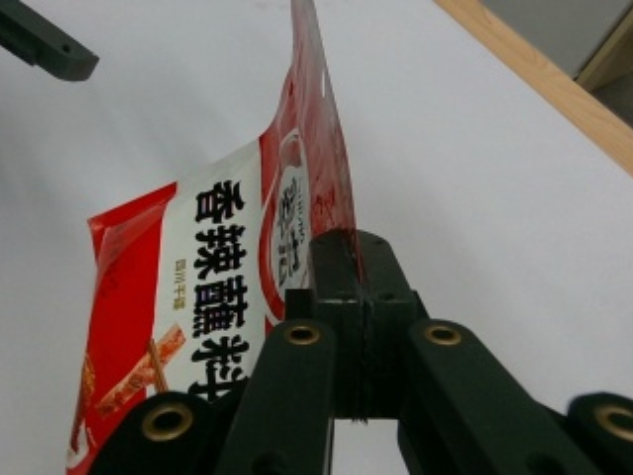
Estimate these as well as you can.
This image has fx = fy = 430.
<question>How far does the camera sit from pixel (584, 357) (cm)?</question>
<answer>27.0 centimeters</answer>
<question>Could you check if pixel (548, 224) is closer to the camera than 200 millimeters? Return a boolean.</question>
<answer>false</answer>
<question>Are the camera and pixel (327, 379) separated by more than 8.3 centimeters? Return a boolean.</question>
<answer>false</answer>
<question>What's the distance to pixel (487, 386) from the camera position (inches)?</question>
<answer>2.4 inches</answer>
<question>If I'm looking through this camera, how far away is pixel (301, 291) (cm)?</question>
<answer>9.2 centimeters</answer>
